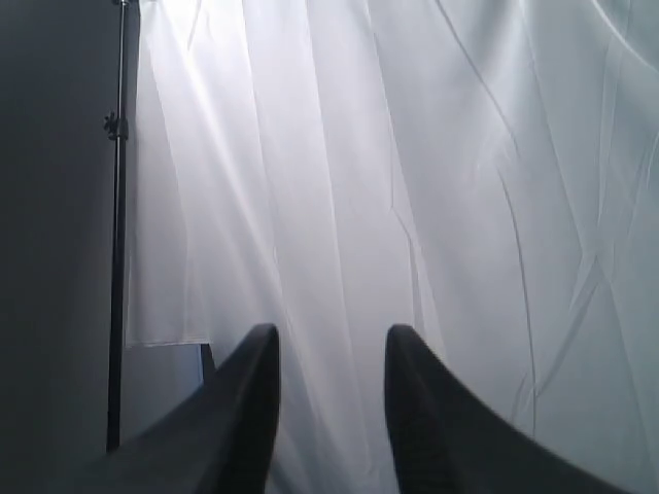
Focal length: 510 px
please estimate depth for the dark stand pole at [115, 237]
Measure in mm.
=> 936 millimetres
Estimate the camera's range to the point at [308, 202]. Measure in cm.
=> 87.4 centimetres
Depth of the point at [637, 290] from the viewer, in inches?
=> 31.5 inches
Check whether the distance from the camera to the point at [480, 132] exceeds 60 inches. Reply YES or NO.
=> NO
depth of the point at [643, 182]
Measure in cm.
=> 83.0 centimetres
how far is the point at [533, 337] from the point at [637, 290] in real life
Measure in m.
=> 0.177 metres
